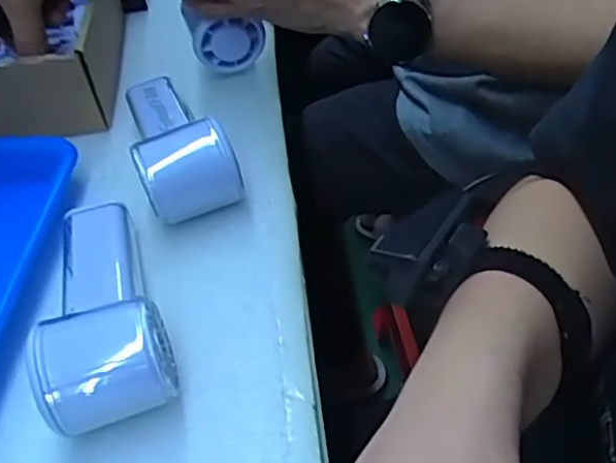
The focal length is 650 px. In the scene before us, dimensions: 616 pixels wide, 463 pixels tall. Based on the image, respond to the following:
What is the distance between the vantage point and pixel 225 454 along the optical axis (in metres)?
0.33

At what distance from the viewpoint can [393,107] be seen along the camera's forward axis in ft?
2.28

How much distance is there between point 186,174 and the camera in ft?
1.35

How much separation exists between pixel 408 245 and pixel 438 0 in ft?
0.71

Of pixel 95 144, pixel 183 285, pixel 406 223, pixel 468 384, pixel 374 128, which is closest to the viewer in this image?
pixel 468 384

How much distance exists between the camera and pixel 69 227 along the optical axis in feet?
1.39

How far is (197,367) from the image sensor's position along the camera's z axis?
0.36 m

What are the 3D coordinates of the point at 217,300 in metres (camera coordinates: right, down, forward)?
(-0.054, 0.041, 0.392)

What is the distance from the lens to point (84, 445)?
1.109ft

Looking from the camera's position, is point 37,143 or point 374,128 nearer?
point 37,143

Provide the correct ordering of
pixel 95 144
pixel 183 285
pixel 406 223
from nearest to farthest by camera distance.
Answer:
pixel 406 223, pixel 183 285, pixel 95 144

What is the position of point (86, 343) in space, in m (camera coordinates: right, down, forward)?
(-0.109, 0.055, 0.330)

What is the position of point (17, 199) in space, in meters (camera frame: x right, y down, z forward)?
(-0.213, -0.023, 0.494)

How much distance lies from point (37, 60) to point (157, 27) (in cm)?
16.6

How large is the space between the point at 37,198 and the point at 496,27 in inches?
13.78

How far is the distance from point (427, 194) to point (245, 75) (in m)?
0.25

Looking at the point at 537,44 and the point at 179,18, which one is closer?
the point at 537,44

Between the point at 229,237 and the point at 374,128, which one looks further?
the point at 374,128

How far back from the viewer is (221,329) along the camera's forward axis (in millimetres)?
377

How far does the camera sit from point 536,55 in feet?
1.46

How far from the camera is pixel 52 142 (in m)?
0.48

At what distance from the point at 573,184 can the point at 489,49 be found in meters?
0.15

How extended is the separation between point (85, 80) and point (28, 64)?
39 millimetres
